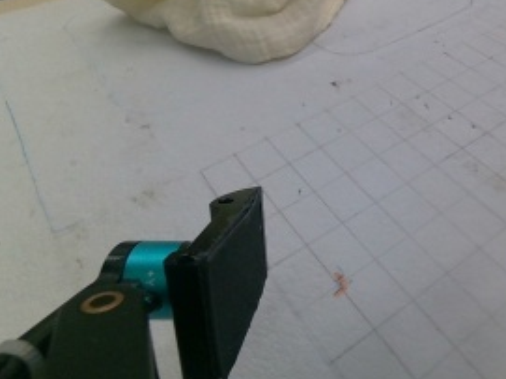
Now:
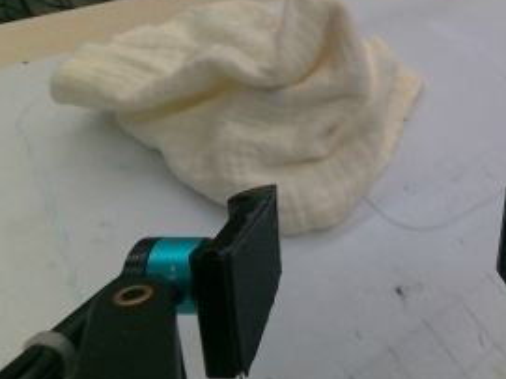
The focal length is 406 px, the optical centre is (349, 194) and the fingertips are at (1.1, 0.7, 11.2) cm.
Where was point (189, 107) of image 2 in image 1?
out of view
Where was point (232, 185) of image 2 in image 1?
[212, 28]
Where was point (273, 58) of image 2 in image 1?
out of view
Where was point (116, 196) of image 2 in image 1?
[136, 56]
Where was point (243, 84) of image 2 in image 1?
out of view
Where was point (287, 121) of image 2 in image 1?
out of view
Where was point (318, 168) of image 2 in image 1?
[273, 17]
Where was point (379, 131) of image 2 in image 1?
out of view
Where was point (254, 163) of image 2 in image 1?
[227, 11]
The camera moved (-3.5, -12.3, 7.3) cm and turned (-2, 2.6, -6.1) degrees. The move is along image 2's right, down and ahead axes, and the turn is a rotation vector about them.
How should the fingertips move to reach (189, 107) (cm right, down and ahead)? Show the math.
Same point in image 1: out of view, so can't triangulate
Depth by eye ≈ 19.3 cm
Right of the camera = (x - centre x) · depth / focal length = (189 - 349) · 19.3 / 406 = -7.6 cm
Down from the camera = (y - centre y) · depth / focal length = (107 - 194) · 19.3 / 406 = -4.1 cm
From the fingertips = (right, down, depth) - fingertips = (-7.6, -4.1, 19.3) - (1.1, 0.7, 11.2) = (-8.7, -4.8, 8.1) cm
Between the fingers? no
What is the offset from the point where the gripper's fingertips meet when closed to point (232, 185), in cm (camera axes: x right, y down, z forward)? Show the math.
Same point in image 1: (212, 28)
Lens distortion: small
Without the rotation = (212, 28) rotated by (2, -2.6, 6.1) degrees = (209, -7)
Parallax in y = -7 - 185 = -192 px
Pixels from centre = -7 - 194 = -201 px
Depth = (focal length · move down - pixels from centre · move ahead) / parallax = (406 · (-12.3) - (-201) · 7.3) / (-192) = (-4993.8 - (-1467.3)) / (-192) = -3526.5 / (-192) = 18.4 cm
Right of the camera = (x - centre x) · depth / focal length = (232 - 349) · 18.4 / 406 = -5.3 cm
Down from the camera = (y - centre y) · depth / focal length = (185 - 194) · 18.4 / 406 = -0.4 cm
From the fingertips = (right, down, depth) - fingertips = (-5.3, -0.4, 18.4) - (1.1, 0.7, 11.2) = (-6.4, -1.1, 7.2) cm
Between the fingers? no
